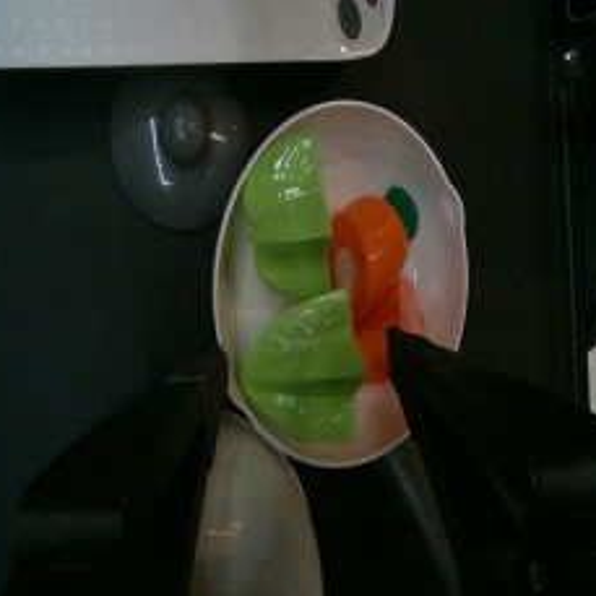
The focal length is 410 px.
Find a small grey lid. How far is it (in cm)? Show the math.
Pixel: (175, 139)
Endpoints: (113, 152), (245, 152)
Apparent size = 245 - 113 = 132 px
True size ~ 5.0 cm
Distance from the camera = focal length * true size / apparent size = 410 * 5.0 / 132 = 15.5 cm
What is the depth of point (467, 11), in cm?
21.7
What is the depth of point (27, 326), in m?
0.15
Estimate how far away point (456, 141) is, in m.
0.22
